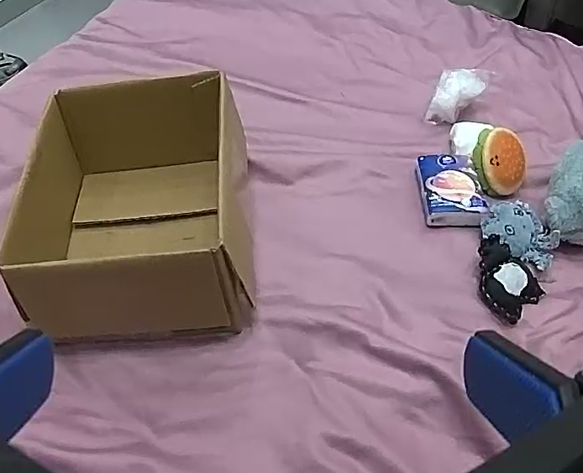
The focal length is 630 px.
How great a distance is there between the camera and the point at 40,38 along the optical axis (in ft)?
5.23

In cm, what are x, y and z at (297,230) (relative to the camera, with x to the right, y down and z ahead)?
(0.5, -0.5, 51.4)

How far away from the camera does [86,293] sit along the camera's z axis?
0.39 meters

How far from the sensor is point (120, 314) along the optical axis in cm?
41.1

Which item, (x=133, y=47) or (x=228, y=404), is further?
(x=133, y=47)

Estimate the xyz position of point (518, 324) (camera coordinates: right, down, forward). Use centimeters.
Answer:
(17.5, 7.0, 46.0)

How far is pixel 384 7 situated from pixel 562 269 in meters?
0.44

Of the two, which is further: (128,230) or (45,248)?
(128,230)

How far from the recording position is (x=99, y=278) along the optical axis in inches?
15.10

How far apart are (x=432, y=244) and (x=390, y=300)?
0.229 ft

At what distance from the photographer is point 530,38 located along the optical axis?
72.4cm

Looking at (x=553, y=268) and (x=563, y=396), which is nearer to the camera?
(x=563, y=396)

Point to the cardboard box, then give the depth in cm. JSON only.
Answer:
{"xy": [134, 206], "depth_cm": 53.3}

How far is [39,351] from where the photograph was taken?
126 mm

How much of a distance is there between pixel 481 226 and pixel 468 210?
0.02 meters

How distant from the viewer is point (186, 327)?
42.7 centimetres

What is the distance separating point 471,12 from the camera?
0.77 m

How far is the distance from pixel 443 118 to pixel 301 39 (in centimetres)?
20.7
